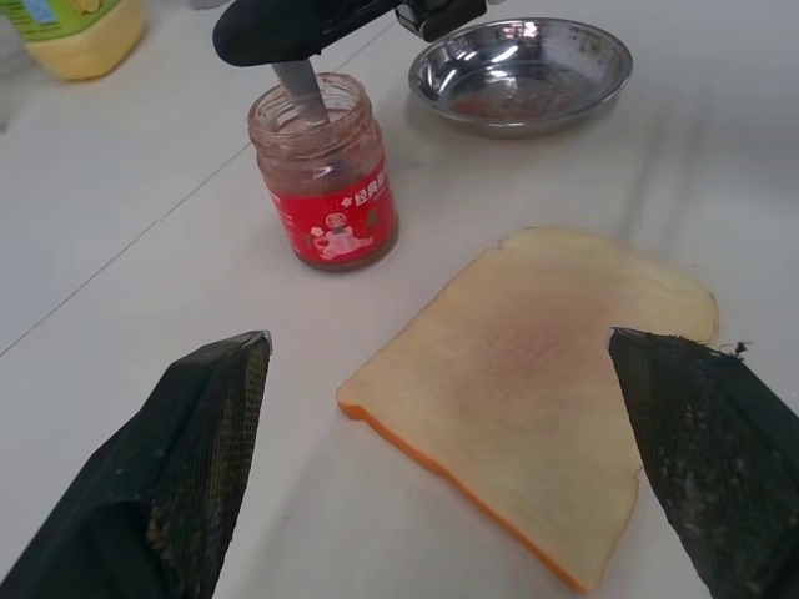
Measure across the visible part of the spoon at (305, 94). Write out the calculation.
Real size ≈ 2.9 cm
Endpoints: (290, 63), (321, 125)
Apparent size = √((321 − 290)² + (125 − 63)²) = 69 px
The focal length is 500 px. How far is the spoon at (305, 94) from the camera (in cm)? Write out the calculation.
Depth = focal length × real size ÷ apparent size = 500 × 2.9 ÷ 69 = 21.0 cm
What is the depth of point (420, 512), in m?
0.18
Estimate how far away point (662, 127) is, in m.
0.30
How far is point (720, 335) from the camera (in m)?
0.20
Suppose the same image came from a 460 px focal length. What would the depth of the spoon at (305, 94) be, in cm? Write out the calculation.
Depth = focal length × real size ÷ apparent size = 460 × 2.9 ÷ 69 = 19.3 cm
